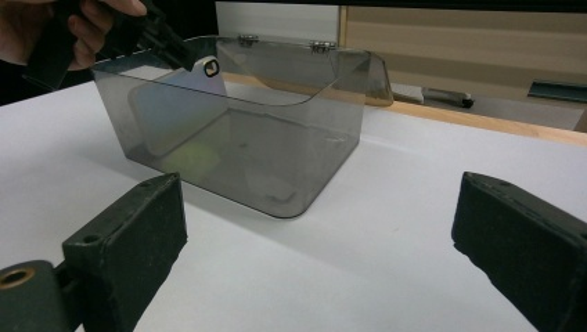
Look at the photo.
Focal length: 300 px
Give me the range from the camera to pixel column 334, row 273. 19.9 cm.
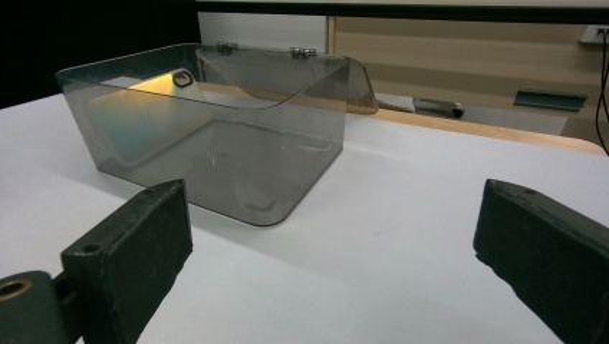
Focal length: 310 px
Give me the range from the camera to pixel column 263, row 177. 22.1 cm.
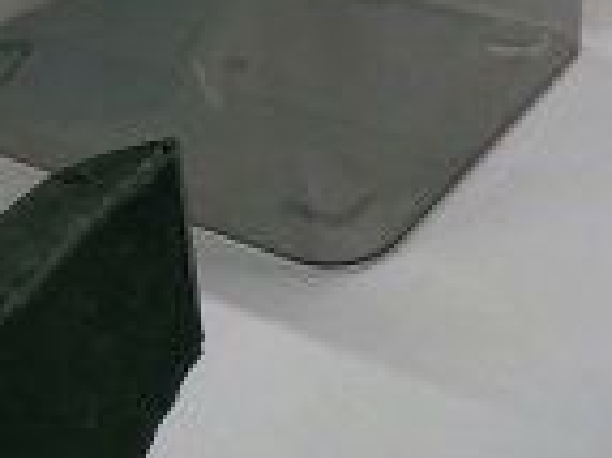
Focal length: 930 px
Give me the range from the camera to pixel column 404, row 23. 22.9 cm.
